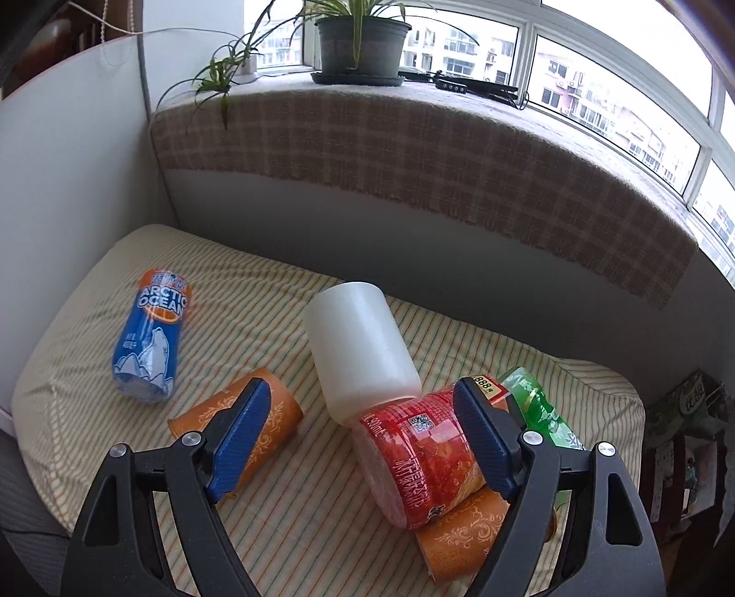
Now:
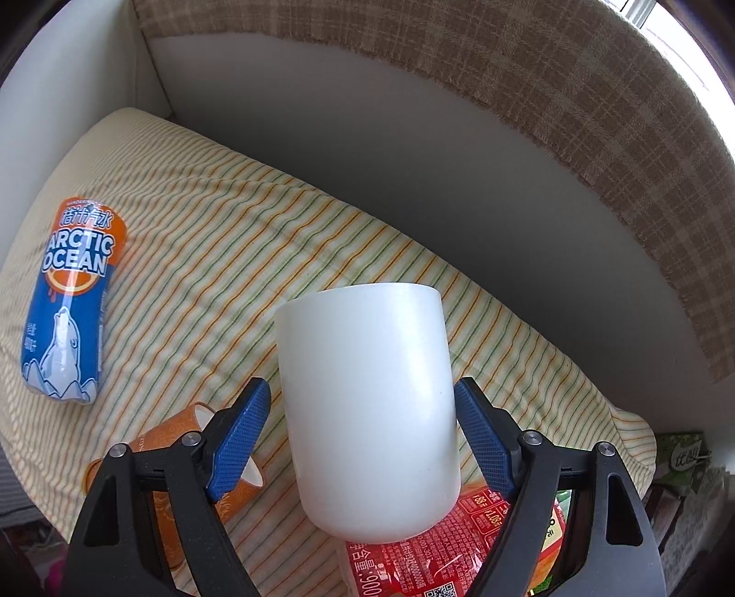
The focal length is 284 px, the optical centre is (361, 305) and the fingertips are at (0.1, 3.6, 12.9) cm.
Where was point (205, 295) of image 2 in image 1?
[253, 331]
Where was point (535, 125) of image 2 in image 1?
[468, 214]
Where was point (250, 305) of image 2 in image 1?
[282, 332]
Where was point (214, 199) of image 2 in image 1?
[249, 281]
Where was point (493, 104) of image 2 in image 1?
[441, 209]
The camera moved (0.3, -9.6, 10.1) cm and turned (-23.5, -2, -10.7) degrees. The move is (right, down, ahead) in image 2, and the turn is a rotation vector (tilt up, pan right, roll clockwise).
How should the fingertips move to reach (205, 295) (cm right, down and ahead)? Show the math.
Match in image 1: (253, 331)
Lens distortion: significant, but it mostly cancels in the depth
With the camera's turn undone = (253, 331) rotated by (23.5, 2, 10.7) degrees = (266, 191)
Shift in y = 191 − 295 = -104 px
Pixels from centre = 191 − 305 = -114 px
Depth = (focal length × move down − pixels from centre × move ahead) / shift = (284 × (-9.6) − (-114) × 10.1) / (-104) = (-2726.4 − (-1151.4)) / (-104) = -1575 / (-104) = 15.1 cm
Right of the camera ≈ -9.3 cm
Down from the camera ≈ -0.6 cm
From the fingertips = (right, down, depth) − fingertips = (-9.3, -0.6, 15.1) − (0.1, 3.6, 12.9) = (-9.4, -4.2, 2.2) cm
Between the fingers? no
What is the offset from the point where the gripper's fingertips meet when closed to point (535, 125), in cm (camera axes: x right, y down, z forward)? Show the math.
Match in image 1: (468, 214)
Lens distortion: too large to triangulate
Depth by eye ≈ 13.6 cm
Right of the camera ≈ 11.8 cm
Down from the camera ≈ -12.2 cm
From the fingertips = (right, down, depth) − fingertips = (11.8, -12.2, 13.6) − (0.1, 3.6, 12.9) = (11.7, -15.8, 0.7) cm
Between the fingers? no
